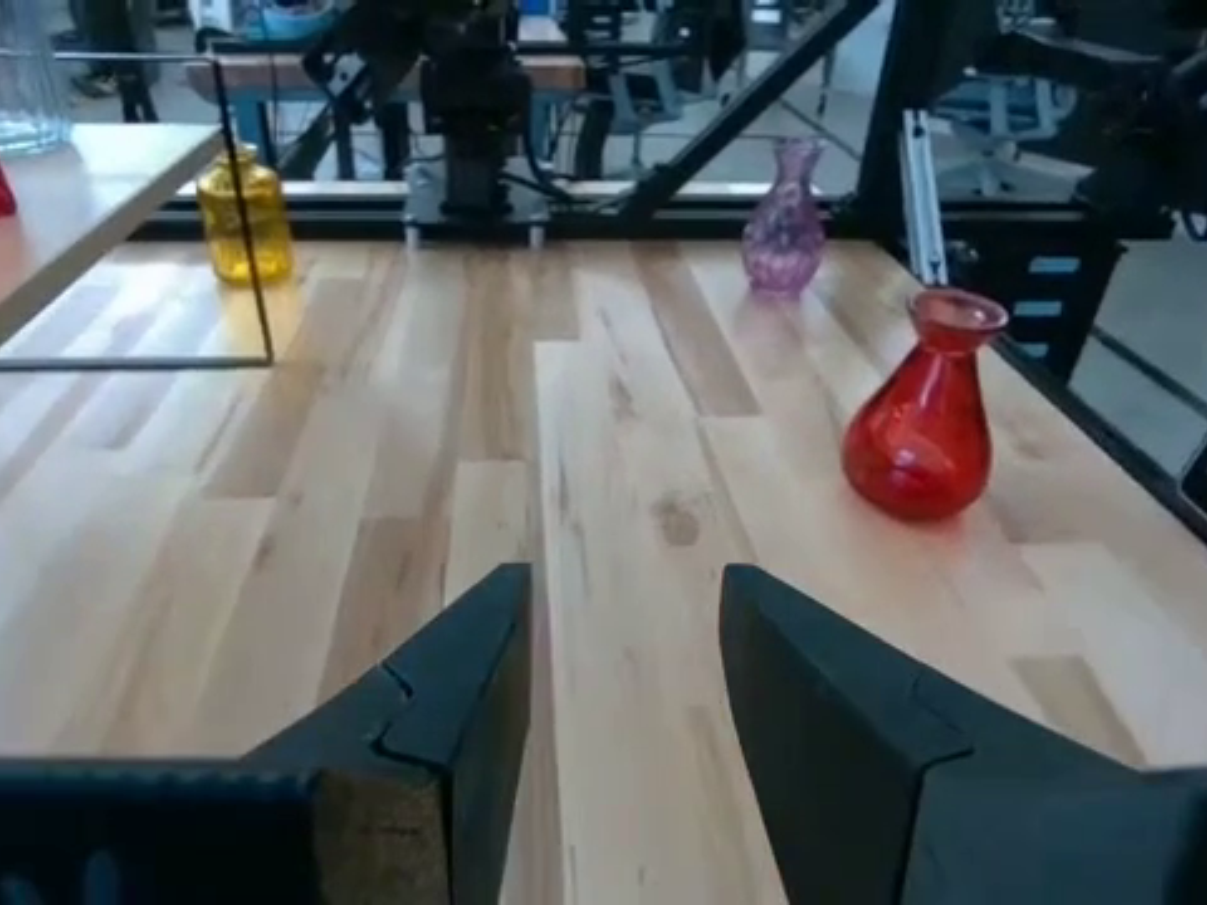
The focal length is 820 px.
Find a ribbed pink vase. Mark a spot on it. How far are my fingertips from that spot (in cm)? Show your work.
Where the fingertips would meet: pixel (639, 602), depth ≈ 11.0 cm
Ribbed pink vase: pixel (785, 237), depth ≈ 60.3 cm
Ahead = object depth - fingertip depth = 60.3 - 11.0 = 49.3 cm
Right of the fingertips ≈ 15.5 cm
Down from the fingertips ≈ -18.4 cm
Distance = √(ahead² + right² + down²) = √(49.3² + 15.5² + (-18.4)²) = 54.9 cm
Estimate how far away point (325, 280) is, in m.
0.643
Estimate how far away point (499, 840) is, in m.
0.079
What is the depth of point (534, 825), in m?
0.262
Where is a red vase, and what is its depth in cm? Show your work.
Position in the image: (919, 453)
Edges: (909, 519), (936, 290)
Apparent size = √((936 - 909)² + (519 - 290)²) = 231 px
Actual size ≈ 10.7 cm
Depth = focal length × actual size / apparent size = 820 × 10.7 / 231 = 38.0 cm
